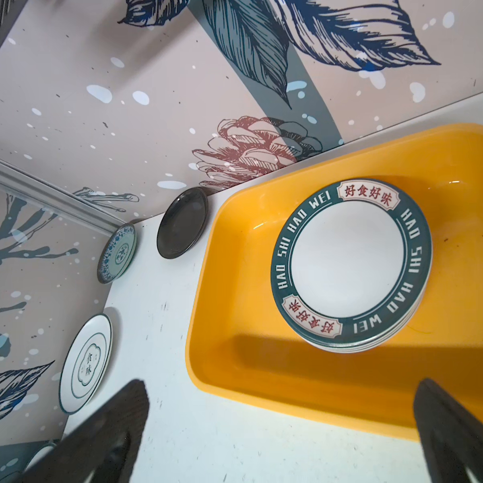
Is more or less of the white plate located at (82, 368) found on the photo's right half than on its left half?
less
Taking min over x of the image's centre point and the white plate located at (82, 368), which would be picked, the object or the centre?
the object
